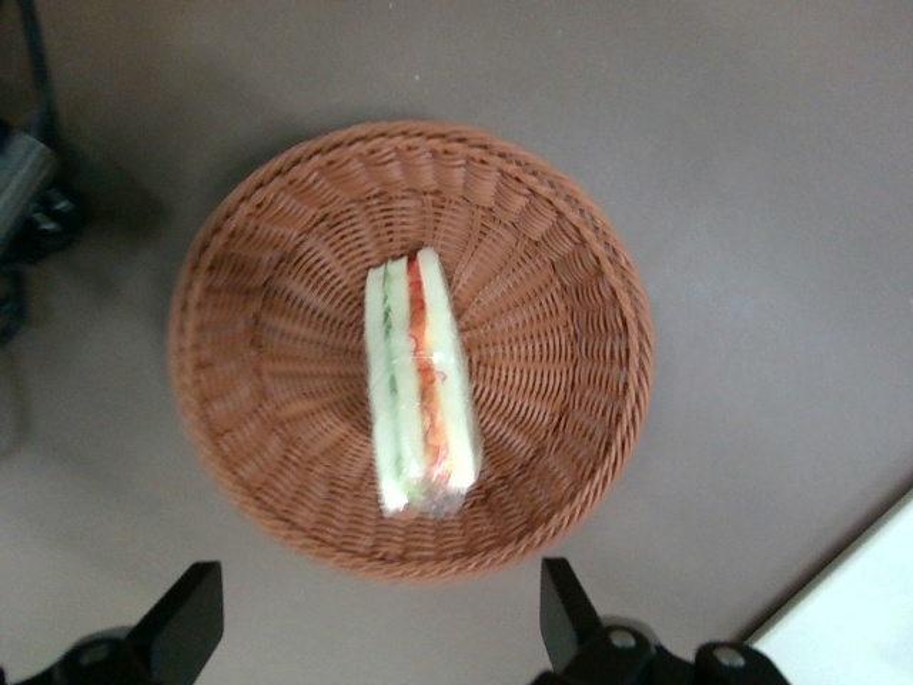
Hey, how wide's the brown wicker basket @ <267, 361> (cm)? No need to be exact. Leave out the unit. 29
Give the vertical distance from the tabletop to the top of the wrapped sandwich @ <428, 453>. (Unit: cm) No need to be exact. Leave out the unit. 11
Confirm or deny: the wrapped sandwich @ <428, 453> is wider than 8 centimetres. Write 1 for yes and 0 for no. 0
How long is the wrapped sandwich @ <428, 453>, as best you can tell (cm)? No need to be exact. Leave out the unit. 16
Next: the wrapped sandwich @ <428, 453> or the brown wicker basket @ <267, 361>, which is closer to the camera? wrapped sandwich
